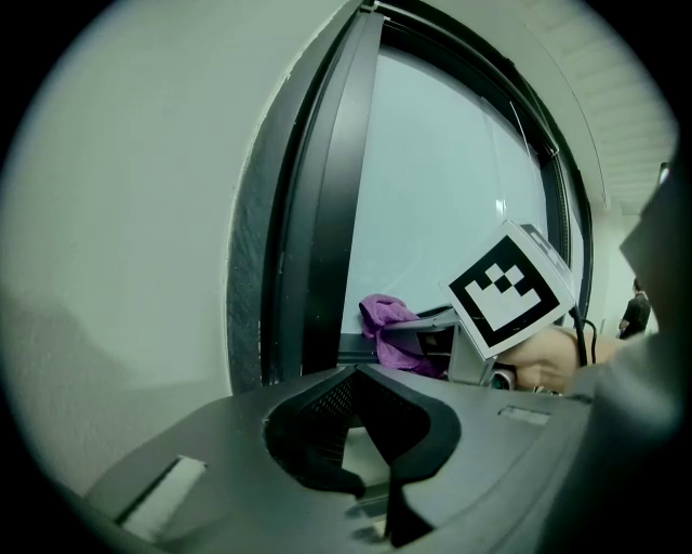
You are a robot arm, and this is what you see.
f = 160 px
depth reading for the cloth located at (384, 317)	0.201 m
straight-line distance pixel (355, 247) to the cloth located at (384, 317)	0.108 m
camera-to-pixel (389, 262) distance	0.249 m
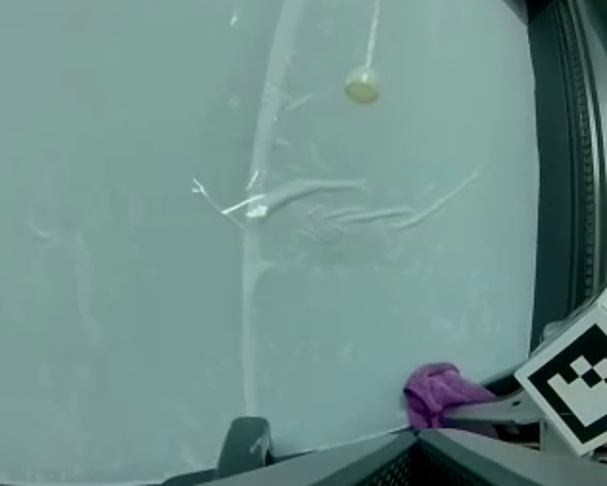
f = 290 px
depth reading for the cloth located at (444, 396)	0.208 m
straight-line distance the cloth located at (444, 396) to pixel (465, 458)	0.175 m
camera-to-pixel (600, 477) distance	0.033 m
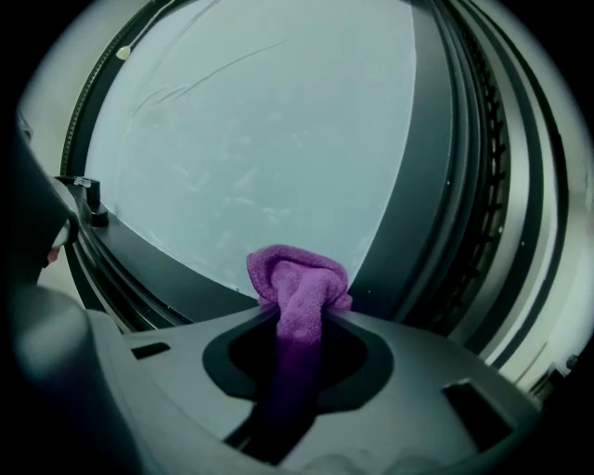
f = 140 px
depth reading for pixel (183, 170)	0.110 m
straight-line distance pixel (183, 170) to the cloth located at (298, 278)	0.153 m
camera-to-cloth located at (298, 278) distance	0.107 m
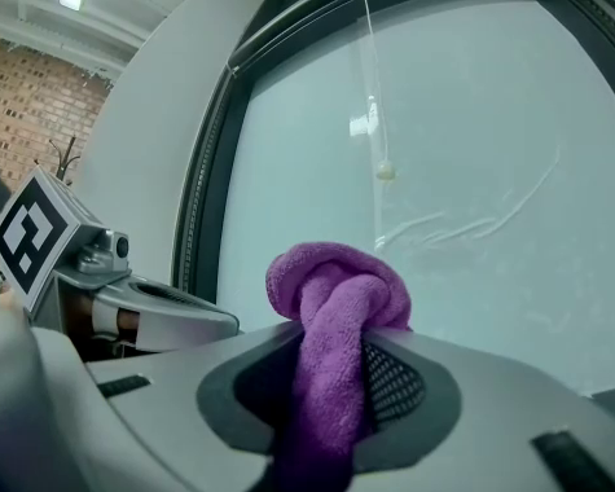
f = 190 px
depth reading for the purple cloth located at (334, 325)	0.091 m
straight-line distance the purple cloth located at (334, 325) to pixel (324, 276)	0.030 m
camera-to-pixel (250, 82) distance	0.502 m
